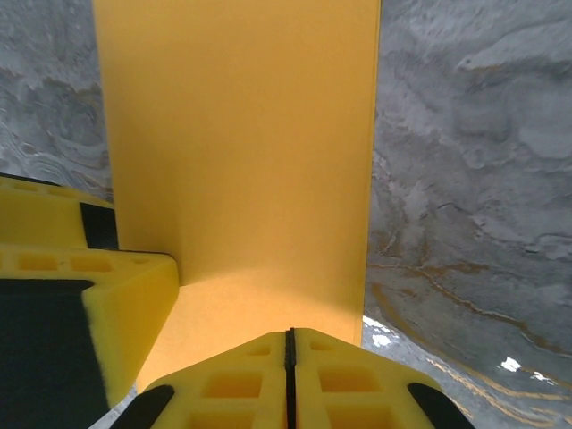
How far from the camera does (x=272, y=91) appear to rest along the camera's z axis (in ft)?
0.320

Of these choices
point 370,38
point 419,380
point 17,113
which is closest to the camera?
point 419,380

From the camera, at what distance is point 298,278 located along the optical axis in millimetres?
110

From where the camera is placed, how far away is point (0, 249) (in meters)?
0.083

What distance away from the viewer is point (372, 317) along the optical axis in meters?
0.102

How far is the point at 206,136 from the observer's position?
4.15 inches

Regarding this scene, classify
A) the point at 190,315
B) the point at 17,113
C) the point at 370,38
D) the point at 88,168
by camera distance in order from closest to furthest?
the point at 370,38 < the point at 190,315 < the point at 88,168 < the point at 17,113

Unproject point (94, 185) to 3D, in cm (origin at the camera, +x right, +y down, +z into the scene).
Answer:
(-8.8, -1.4, 15.9)

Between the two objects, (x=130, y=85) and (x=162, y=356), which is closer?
(x=130, y=85)

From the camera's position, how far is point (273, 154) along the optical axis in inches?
4.02

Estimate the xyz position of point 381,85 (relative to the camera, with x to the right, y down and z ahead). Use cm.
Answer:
(2.4, -3.3, 8.7)

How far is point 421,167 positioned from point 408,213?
0.012 meters

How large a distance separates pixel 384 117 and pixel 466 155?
22 mm

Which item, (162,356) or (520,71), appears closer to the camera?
(520,71)

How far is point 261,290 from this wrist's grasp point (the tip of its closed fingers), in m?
0.026

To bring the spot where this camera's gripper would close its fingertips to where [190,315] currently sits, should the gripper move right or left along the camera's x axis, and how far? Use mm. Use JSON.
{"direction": "left", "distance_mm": 36}

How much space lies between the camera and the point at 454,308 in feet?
0.296

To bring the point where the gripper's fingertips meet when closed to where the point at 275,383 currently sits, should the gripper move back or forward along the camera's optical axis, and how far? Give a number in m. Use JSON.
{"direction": "back", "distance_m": 0.030}

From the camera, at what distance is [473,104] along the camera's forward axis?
78mm

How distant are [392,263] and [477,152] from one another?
0.116 feet

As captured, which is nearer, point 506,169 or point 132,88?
point 506,169

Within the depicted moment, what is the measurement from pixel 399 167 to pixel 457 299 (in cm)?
3.7

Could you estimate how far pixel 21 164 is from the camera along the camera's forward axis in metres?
0.189

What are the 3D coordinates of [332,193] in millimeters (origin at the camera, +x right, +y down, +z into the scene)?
(13, -6, 99)

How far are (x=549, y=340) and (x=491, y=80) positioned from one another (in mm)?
61

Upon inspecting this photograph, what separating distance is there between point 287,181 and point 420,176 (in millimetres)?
37

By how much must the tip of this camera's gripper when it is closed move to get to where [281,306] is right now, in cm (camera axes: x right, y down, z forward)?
(-0.3, -0.6, 2.1)
